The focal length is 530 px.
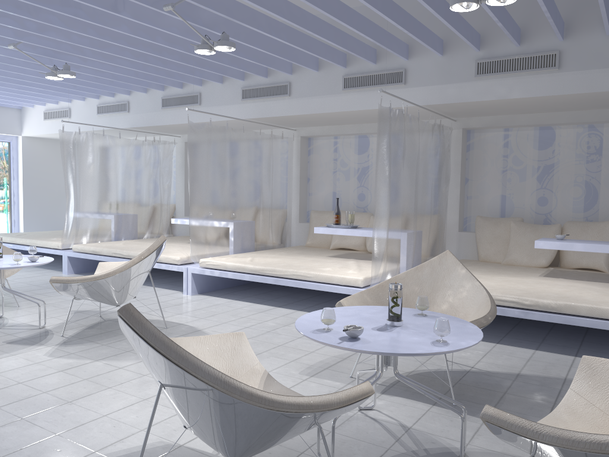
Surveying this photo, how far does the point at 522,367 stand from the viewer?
348 centimetres

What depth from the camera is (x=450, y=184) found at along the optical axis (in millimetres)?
6094

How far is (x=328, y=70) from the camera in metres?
5.75

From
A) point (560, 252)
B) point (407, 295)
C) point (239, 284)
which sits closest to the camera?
point (407, 295)

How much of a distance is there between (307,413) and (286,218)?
18.3 feet

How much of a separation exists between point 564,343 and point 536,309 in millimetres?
538

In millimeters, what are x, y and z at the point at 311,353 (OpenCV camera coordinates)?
(52, 874, 3699)

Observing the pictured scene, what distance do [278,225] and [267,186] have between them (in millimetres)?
566

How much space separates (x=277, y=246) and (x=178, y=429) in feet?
15.0

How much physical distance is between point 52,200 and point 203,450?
8.56 metres

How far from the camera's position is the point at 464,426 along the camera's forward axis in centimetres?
222

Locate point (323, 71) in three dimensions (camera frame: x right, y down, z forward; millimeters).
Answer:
(212, -1720, 5789)

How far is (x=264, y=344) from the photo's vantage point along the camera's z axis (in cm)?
388

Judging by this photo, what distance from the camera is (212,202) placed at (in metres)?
5.90

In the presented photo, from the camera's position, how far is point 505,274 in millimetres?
4869

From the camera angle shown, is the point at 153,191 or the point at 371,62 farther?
the point at 153,191

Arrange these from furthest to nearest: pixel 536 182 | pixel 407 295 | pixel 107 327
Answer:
pixel 536 182
pixel 107 327
pixel 407 295

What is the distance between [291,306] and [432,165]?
203 centimetres

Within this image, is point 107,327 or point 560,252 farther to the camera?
point 560,252

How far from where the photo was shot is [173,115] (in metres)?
7.07

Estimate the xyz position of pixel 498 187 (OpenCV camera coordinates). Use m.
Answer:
(2.21, -0.46, 6.00)

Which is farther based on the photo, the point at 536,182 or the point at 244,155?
the point at 244,155

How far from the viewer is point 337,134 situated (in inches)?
270
